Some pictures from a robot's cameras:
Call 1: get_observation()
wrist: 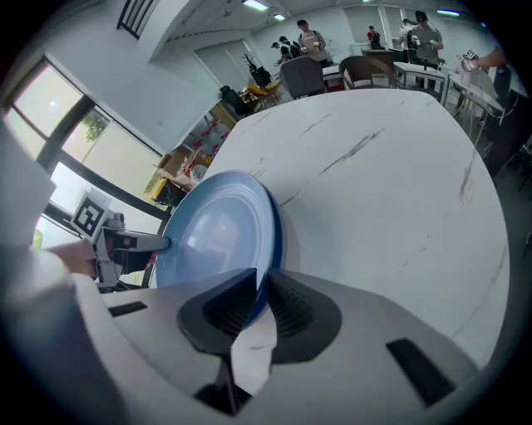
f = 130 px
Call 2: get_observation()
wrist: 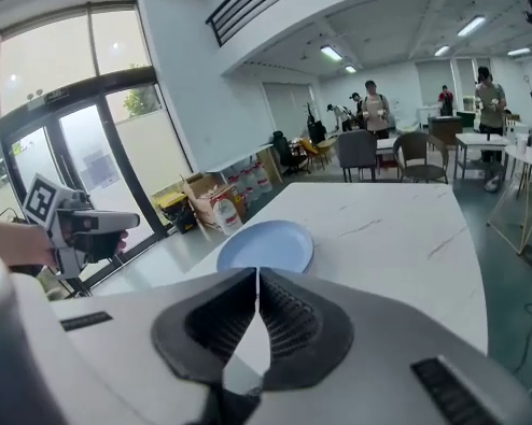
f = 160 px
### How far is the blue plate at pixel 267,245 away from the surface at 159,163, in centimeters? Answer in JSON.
{"estimate_cm": 269.7}

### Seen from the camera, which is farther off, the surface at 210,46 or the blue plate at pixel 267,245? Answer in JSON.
{"estimate": "surface at 210,46"}

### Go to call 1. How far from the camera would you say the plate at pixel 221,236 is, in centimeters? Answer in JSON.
{"estimate_cm": 17.3}

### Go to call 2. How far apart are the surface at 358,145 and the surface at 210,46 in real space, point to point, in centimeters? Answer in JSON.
{"estimate_cm": 327.9}

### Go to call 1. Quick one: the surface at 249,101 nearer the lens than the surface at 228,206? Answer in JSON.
{"estimate": false}

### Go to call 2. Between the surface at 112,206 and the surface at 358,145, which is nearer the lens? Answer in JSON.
{"estimate": "surface at 358,145"}

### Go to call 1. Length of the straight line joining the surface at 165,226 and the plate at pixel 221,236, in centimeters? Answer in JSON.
{"estimate_cm": 270.1}

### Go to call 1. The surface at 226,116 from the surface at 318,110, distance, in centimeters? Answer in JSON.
{"estimate_cm": 260.8}

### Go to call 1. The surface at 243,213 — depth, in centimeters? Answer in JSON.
{"estimate_cm": 15.7}

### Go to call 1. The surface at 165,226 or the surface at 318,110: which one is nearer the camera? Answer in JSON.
{"estimate": "surface at 318,110"}

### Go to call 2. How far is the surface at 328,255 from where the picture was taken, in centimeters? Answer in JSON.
{"estimate_cm": 40.1}

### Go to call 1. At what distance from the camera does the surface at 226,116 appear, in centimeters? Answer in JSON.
{"estimate_cm": 213.1}

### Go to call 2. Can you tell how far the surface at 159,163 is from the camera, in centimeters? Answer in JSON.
{"estimate_cm": 232.0}

